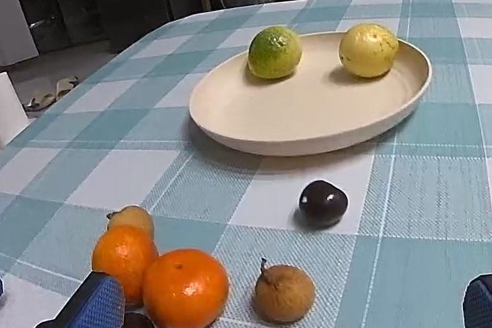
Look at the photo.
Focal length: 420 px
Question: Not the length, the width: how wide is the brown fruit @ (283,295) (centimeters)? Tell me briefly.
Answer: Somewhere near 2.8 cm.

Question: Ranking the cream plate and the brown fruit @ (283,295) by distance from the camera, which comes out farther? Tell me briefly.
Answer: The more distant is the cream plate.

